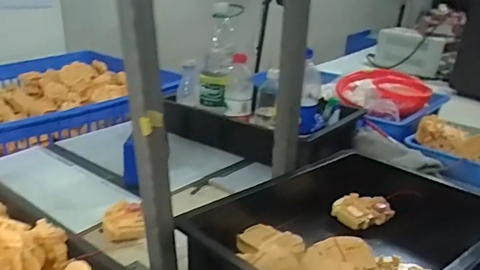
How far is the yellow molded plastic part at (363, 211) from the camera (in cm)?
80.4
